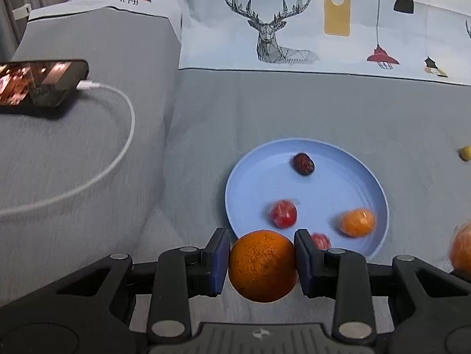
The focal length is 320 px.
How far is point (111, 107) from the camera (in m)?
0.277
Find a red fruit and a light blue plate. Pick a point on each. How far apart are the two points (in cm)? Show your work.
Red fruit: pixel (284, 214), depth: about 35.0 cm
Light blue plate: pixel (256, 173), depth: about 40.5 cm
Offset across the image: about 5.4 cm
Depth offset = 40.5 - 35.0 = 5.5 cm
Distance = sqrt(offset across the image^2 + depth offset^2) = sqrt(5.4^2 + 5.5^2) = 7.7 cm
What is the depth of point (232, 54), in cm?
60.1
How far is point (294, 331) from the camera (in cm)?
6.0
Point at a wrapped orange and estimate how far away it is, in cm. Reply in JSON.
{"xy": [357, 222], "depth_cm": 34.8}
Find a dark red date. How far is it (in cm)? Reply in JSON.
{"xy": [304, 164], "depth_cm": 41.1}
